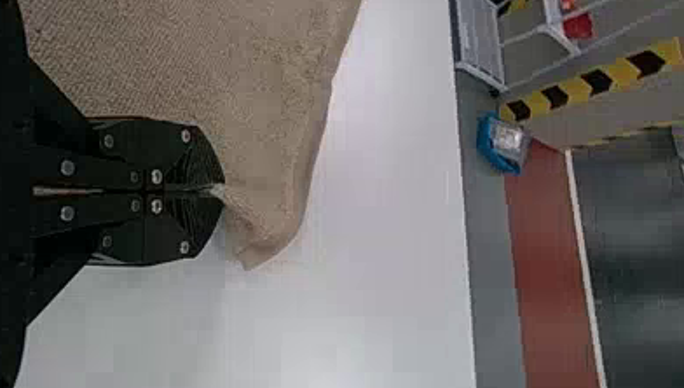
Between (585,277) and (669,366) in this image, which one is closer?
(585,277)

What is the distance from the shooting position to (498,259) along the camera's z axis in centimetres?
181.8

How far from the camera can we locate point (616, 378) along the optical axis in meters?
2.42

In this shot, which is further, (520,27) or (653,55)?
(520,27)

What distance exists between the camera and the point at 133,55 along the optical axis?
205 millimetres

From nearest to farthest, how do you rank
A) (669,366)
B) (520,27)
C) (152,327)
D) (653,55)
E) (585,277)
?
(152,327) → (653,55) → (520,27) → (585,277) → (669,366)

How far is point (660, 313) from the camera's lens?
126.23 inches

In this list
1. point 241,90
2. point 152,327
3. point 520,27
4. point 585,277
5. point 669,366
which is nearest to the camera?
point 152,327

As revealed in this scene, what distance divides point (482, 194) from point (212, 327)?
180.2cm

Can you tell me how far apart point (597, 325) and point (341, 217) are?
2808 mm

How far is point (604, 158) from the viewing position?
309.2 cm

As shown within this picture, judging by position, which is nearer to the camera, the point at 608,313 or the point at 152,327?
the point at 152,327

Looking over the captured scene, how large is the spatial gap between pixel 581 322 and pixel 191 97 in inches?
106.07

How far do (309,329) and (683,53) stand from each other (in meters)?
1.99

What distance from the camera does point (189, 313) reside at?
19.9cm

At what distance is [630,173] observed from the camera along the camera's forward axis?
135.44 inches

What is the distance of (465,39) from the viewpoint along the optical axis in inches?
74.59

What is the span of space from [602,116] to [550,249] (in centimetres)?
78.9

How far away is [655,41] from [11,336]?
2.11m

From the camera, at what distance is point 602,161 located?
303.3 centimetres

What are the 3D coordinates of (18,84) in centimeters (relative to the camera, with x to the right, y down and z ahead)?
(-9.7, -3.3, 11.4)

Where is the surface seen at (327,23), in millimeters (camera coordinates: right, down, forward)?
(-11, -132, 292)

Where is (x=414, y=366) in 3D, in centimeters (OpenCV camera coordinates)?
(5.4, 12.8, 28.2)
